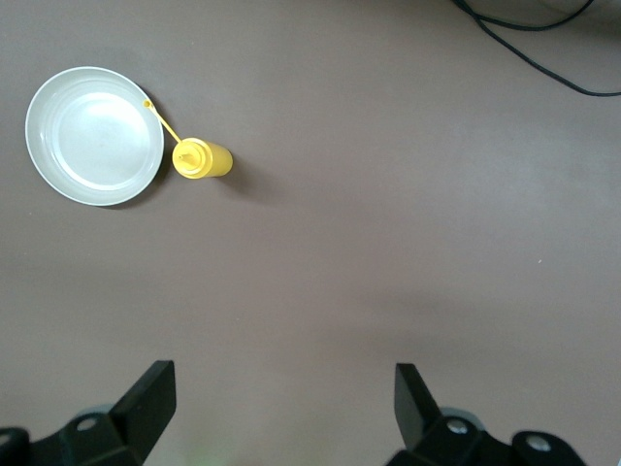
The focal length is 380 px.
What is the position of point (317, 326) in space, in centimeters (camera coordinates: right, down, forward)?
(0.8, 15.3, 62.5)

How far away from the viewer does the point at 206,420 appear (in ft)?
2.119

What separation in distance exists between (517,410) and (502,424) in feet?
0.125

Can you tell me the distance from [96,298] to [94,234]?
106mm

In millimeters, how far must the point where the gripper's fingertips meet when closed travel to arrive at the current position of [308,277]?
448

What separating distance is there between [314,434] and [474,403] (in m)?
0.287

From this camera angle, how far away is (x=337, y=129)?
1.895 feet

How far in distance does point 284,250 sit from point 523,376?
472mm

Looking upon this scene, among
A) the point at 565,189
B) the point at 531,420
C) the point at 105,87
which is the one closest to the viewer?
the point at 105,87

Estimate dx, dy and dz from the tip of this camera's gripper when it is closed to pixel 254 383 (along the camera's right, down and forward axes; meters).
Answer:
(-0.089, 0.195, 0.474)

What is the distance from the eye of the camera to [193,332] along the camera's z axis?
0.621 meters

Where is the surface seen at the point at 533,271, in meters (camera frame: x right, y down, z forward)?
(0.368, 0.061, 0.623)

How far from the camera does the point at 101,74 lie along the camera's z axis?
53.9 cm

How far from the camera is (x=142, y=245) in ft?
1.959

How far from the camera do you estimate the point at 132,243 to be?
59.6 cm

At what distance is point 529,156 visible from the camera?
59.5cm

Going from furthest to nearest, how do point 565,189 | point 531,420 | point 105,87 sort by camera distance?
point 531,420 → point 565,189 → point 105,87

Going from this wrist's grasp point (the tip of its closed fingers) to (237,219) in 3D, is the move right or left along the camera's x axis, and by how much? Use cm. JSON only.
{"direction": "left", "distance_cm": 10.9}

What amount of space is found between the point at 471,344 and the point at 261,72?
559mm

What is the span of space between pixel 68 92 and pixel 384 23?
1.571 ft

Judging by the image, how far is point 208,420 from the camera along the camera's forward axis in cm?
64.6

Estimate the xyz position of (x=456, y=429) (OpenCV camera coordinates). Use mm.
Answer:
(39, 53, 102)

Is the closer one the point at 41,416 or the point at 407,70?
the point at 407,70

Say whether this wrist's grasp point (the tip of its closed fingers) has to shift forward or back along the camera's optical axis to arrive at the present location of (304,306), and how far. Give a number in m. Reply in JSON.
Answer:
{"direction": "forward", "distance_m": 0.455}

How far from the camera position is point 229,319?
0.619m

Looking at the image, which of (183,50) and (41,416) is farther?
(41,416)
